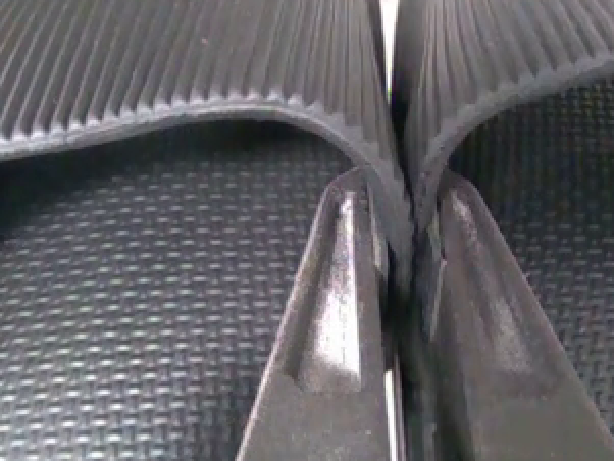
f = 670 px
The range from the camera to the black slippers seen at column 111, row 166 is 16.7 centimeters.
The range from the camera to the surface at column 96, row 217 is 16.2 centimeters.
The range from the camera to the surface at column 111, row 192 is 16.4 centimeters.
